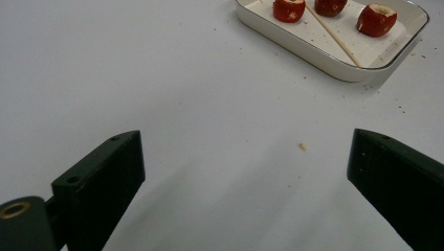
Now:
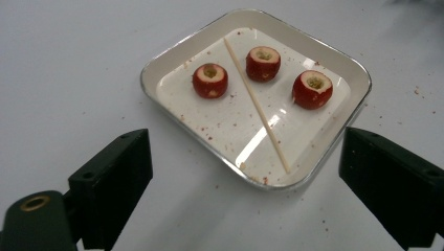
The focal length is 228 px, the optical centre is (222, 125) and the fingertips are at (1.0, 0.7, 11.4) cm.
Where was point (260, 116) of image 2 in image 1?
[332, 36]
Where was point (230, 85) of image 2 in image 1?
[304, 14]
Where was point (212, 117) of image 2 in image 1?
[292, 33]
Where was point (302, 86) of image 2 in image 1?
[370, 11]
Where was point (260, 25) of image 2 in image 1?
out of view
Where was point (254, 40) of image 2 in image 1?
out of view
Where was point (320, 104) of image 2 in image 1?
[385, 29]
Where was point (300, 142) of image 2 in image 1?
[369, 56]
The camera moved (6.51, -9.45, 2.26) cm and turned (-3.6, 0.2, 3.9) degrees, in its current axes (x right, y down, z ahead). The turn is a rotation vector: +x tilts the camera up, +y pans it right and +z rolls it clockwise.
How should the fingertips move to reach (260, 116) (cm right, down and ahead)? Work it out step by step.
In image 1: (332, 36)
Lens distortion: small
With the camera's turn undone = (332, 36) rotated by (3.6, -0.2, -3.9) degrees = (327, 12)
Parallax in y = 12 − 116 = -104 px
Pixels from centre = 12 − 125 = -113 px
Depth = (focal length × move down − pixels from centre × move ahead) ÷ parallax = (228 × (-9.45) − (-113) × 2.26) ÷ (-104) = (-2154.6 − (-255.38)) ÷ (-104) = -1899.22 ÷ (-104) = 18.3 cm
Right of the camera = (x − centre x) × depth ÷ focal length = (260 − 222) × 18.3 ÷ 228 = 3.0 cm
Down from the camera = (y − centre y) × depth ÷ focal length = (116 − 125) × 18.3 ÷ 228 = -0.7 cm
From the fingertips = (right, down, depth) − fingertips = (3.0, -0.7, 18.3) − (1.0, 0.7, 11.4) = (2.0, -1.4, 6.9) cm
Would closing now pinch that exact spot? no
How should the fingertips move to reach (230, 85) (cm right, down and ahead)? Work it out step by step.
In image 1: (304, 14)
Lens distortion: small
With the camera's turn undone = (304, 14) rotated by (3.6, -0.2, -3.9) degrees = (297, -10)
Parallax in y = -10 − 85 = -95 px
Pixels from centre = -10 − 125 = -135 px
Depth = (focal length × move down − pixels from centre × move ahead) ÷ parallax = (228 × (-9.45) − (-135) × 2.26) ÷ (-95) = (-2154.6 − (-305.1)) ÷ (-95) = -1849.5 ÷ (-95) = 19.5 cm
Right of the camera = (x − centre x) × depth ÷ focal length = (230 − 222) × 19.5 ÷ 228 = 0.7 cm
Down from the camera = (y − centre y) × depth ÷ focal length = (85 − 125) × 19.5 ÷ 228 = -3.4 cm
From the fingertips = (right, down, depth) − fingertips = (0.7, -3.4, 19.5) − (1.0, 0.7, 11.4) = (-0.3, -4.1, 8.1) cm
Would closing now pinch that exact spot? no
